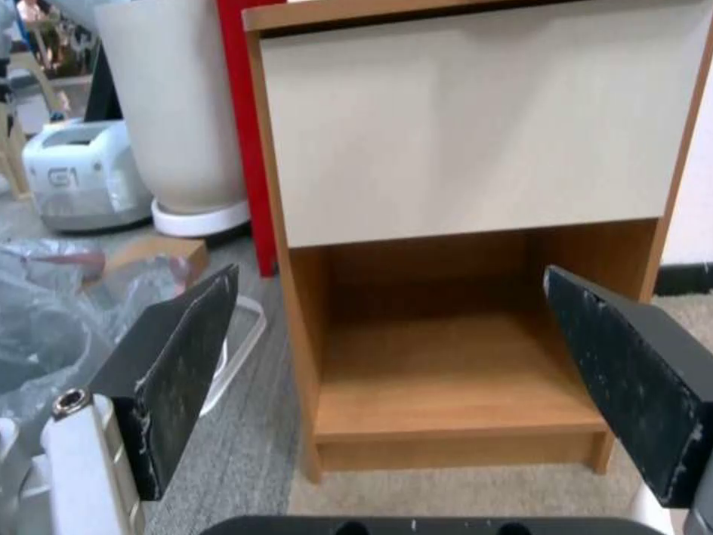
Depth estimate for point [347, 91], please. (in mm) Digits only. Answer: 319
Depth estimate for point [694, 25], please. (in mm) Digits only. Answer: 291
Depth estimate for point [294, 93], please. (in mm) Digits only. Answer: 321
